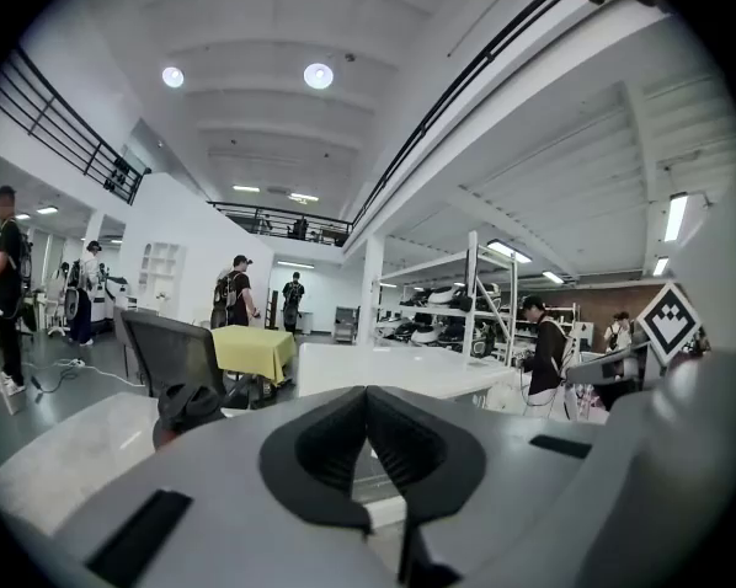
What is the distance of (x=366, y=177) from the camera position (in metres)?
4.660

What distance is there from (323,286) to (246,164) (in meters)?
4.906

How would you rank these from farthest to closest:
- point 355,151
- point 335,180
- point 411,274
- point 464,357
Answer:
point 335,180 > point 355,151 > point 411,274 > point 464,357

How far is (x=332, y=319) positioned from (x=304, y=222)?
3.015 metres

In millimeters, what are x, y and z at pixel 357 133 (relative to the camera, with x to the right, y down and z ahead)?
(-261, -4310, 4089)

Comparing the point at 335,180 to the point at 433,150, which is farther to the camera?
the point at 335,180

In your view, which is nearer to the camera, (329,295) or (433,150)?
(433,150)

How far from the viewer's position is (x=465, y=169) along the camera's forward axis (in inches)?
53.01

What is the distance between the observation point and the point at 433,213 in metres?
2.592

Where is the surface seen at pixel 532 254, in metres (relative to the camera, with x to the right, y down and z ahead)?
(3.386, -0.838, 3.088)

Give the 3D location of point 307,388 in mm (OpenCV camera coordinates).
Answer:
(-68, 106, 190)

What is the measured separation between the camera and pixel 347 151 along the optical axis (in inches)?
186.57

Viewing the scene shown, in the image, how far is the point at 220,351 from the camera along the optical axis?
1170 millimetres

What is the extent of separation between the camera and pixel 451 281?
7.456ft

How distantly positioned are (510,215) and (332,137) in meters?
4.813

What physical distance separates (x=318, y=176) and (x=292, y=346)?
5.922 metres

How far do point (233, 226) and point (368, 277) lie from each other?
2.894 m

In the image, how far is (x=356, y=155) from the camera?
15.992ft

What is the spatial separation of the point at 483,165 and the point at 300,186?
20.233ft

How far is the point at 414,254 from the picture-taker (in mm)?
4418

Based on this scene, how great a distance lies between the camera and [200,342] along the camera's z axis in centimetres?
49.5

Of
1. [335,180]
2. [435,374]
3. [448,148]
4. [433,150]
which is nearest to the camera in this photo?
[435,374]

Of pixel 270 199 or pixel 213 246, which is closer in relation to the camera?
pixel 213 246
